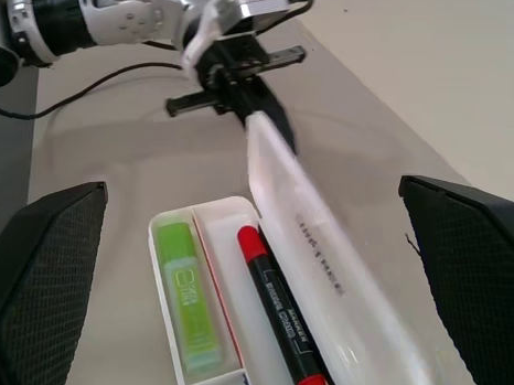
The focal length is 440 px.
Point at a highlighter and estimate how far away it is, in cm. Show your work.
Location: (195, 333)
Edge pixels: (169, 302), (204, 293)
Size in the image = √((204 - 169)² + (302 - 293)²) = 36 px
Real size ≈ 2.4 cm
Depth = focal length · real size / size in the image = 440 · 2.4 / 36 = 29.3 cm
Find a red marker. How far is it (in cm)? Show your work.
Location: (288, 328)
Edge pixels: (267, 316), (292, 305)
Size in the image = √((292 - 267)² + (316 - 305)²) = 27 px
Real size ≈ 1.7 cm
Depth = focal length · real size / size in the image = 440 · 1.7 / 27 = 27.7 cm
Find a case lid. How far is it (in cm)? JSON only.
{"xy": [303, 238], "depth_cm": 27.1}
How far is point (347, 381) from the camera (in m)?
0.233
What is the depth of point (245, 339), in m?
0.268
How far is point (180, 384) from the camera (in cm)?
24.8
